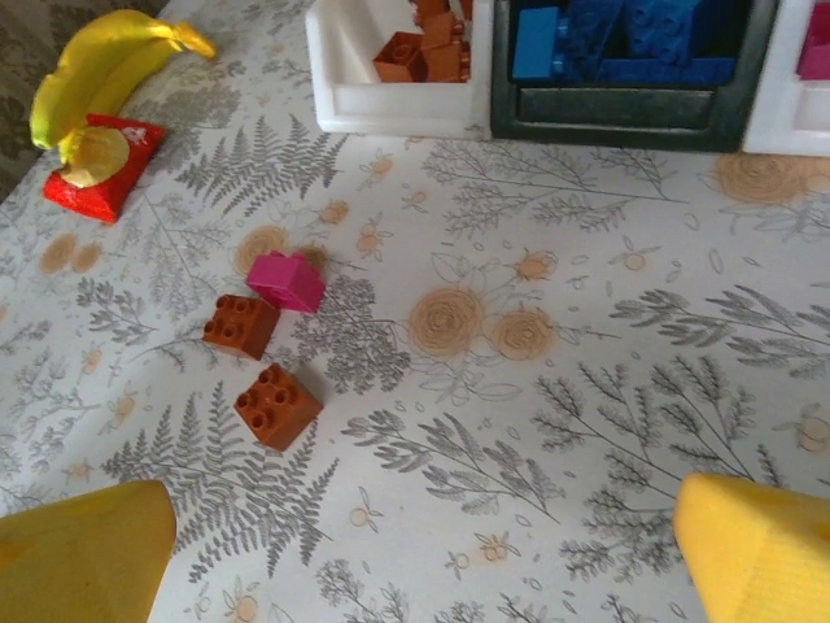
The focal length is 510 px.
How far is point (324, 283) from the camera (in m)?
0.307
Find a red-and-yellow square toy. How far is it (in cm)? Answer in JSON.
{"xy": [101, 166], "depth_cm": 41.5}
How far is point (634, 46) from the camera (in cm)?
26.3
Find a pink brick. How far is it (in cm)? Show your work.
Pixel: (287, 280)
Edges: (253, 262), (322, 296)
Apparent size = sqrt((322 - 253)^2 + (296 - 262)^2) = 77 px
Physical size: about 4.3 cm
Depth = focal length * physical size / apparent size = 510 * 4.3 / 77 = 28.5 cm
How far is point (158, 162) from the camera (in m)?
0.435
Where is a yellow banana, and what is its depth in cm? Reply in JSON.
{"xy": [104, 65], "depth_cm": 46.6}
